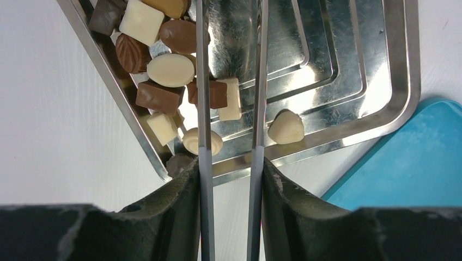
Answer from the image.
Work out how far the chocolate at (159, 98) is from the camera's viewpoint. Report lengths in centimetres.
20.1 cm.

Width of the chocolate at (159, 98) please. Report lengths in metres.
0.023 m.

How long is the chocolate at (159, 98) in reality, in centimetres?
3.8 cm.

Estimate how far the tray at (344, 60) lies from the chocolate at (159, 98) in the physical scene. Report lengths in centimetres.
16.3 cm.

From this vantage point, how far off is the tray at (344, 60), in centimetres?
20.4 cm.

